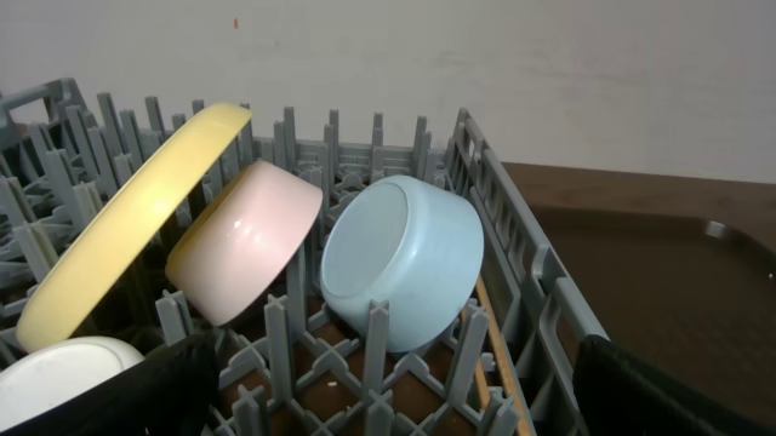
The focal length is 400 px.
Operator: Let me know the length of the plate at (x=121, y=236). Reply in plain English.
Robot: In real life, the plate at (x=121, y=236) is about 14.9 centimeters long.
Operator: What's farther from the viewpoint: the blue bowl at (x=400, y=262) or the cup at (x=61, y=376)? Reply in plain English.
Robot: Between the blue bowl at (x=400, y=262) and the cup at (x=61, y=376), the object deeper in the scene is the blue bowl.
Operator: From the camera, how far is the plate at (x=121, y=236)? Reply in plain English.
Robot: From the look of it, the plate at (x=121, y=236) is 16.5 centimeters from the camera.
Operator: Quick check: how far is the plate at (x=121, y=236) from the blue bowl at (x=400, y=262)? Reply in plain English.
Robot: In the real scene, the plate at (x=121, y=236) and the blue bowl at (x=400, y=262) are separated by 13.1 centimeters, point to point.
